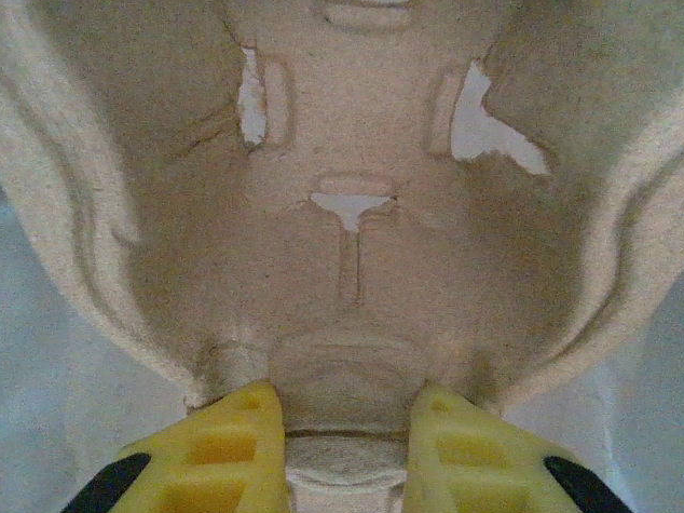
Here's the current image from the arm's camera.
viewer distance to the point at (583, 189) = 2.7 inches.
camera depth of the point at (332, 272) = 3.7 inches.
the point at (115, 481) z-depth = 2.3 inches.
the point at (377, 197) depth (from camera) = 4.1 inches.
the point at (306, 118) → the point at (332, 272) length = 1.4 inches.
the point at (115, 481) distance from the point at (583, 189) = 3.2 inches.
